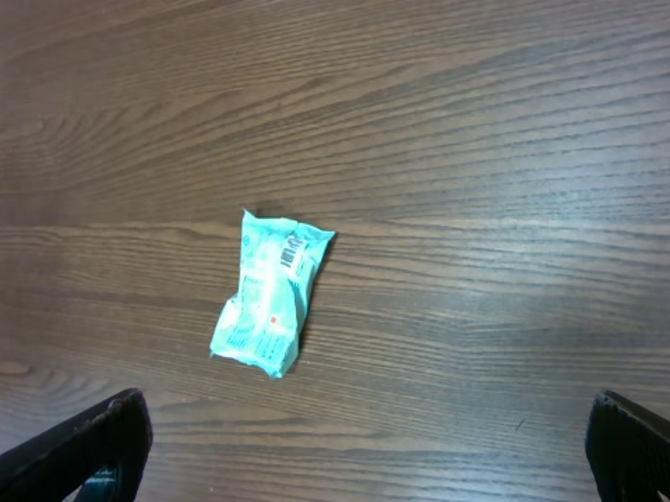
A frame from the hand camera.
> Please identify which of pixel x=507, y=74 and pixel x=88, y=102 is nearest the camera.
Pixel x=507, y=74
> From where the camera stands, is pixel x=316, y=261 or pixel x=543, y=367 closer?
Pixel x=543, y=367
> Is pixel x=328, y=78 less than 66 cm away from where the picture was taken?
Yes
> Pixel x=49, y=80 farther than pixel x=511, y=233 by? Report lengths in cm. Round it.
23 cm
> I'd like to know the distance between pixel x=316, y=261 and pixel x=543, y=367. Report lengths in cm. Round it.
18 cm
